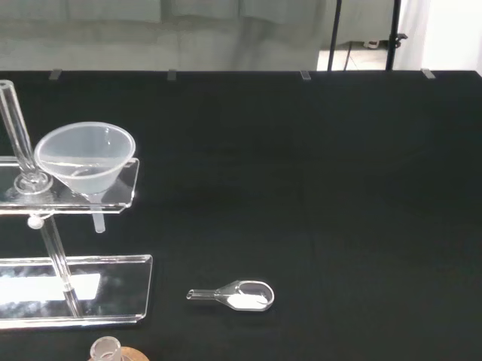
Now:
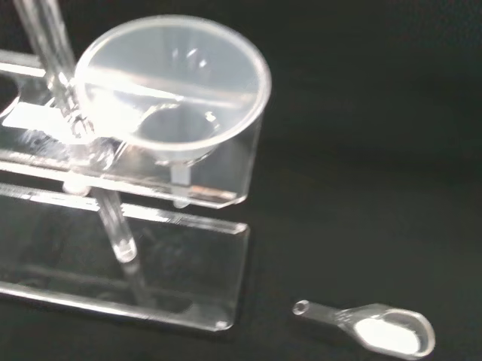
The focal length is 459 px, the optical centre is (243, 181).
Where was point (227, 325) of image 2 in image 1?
[142, 315]
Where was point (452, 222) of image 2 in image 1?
[285, 232]
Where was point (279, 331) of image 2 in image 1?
[179, 313]
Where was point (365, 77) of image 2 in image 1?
[224, 155]
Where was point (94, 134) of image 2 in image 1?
[44, 188]
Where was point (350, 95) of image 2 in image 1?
[215, 167]
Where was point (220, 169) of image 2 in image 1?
[117, 193]
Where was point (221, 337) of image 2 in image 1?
[140, 325]
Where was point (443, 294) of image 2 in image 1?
[282, 273]
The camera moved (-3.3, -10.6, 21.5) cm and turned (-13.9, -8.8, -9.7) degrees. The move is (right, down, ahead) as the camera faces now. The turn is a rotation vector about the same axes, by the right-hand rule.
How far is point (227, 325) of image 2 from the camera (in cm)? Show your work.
Match in image 1: (142, 315)
Lens distortion: small
Without the rotation = (142, 315) rotated by (13.9, 8.8, 9.7) degrees = (206, 187)
Parallax in y = 187 - 325 = -138 px
Pixels from centre = 187 - 181 = 6 px
Depth = (focal length * move down - pixels from centre * move ahead) / parallax = (459 * (-10.6) - 6 * 21.5) / (-138) = (-4865.4 - 129) / (-138) = -4994.4 / (-138) = 36.2 cm
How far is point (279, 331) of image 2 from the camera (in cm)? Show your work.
Match in image 1: (179, 313)
Lens distortion: small
Without the rotation = (179, 313) rotated by (13.9, 8.8, 9.7) degrees = (240, 192)
Parallax in y = 192 - 331 = -139 px
Pixels from centre = 192 - 181 = 11 px
Depth = (focal length * move down - pixels from centre * move ahead) / parallax = (459 * (-10.6) - 11 * 21.5) / (-139) = (-4865.4 - 236.5) / (-139) = -5101.9 / (-139) = 36.7 cm
